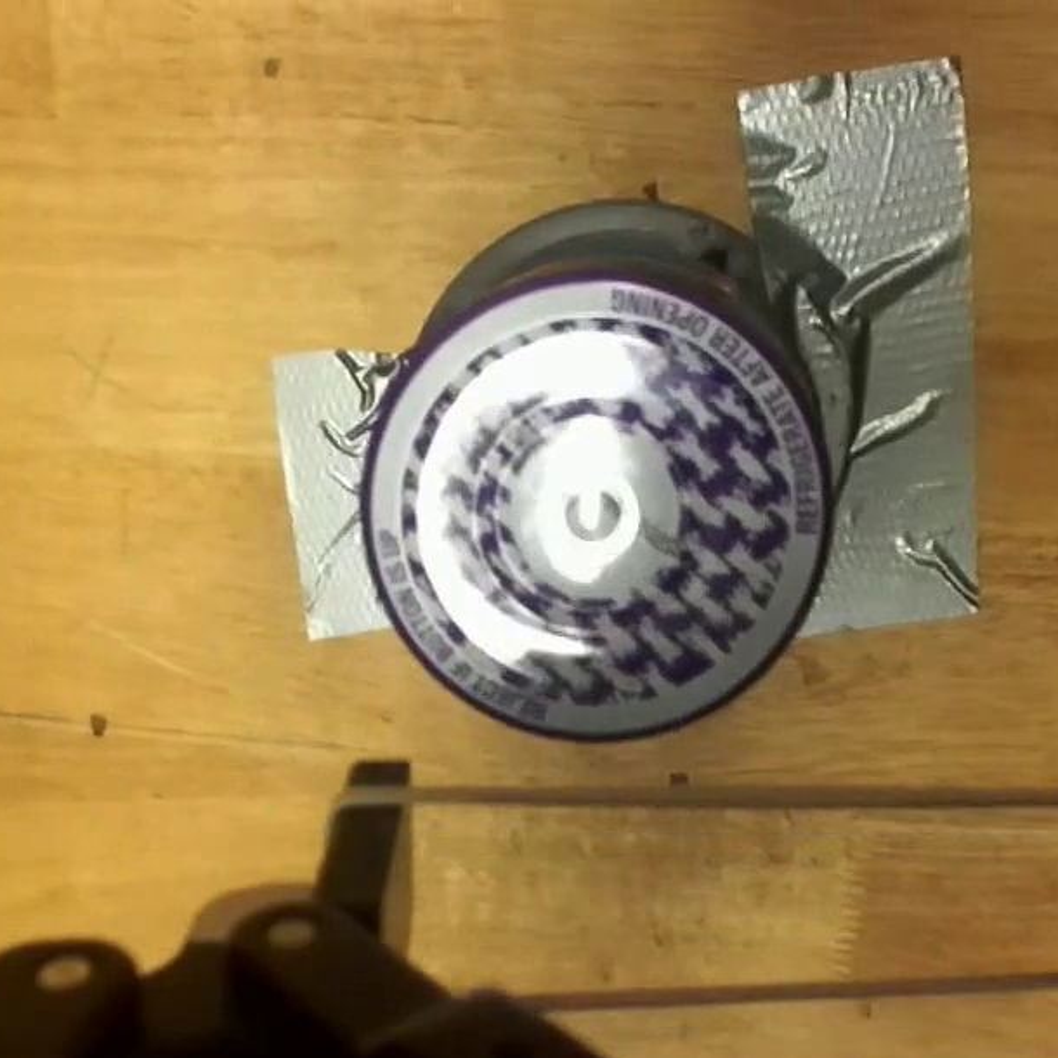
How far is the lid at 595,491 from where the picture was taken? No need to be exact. 17cm
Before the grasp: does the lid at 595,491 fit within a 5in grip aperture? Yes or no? Yes
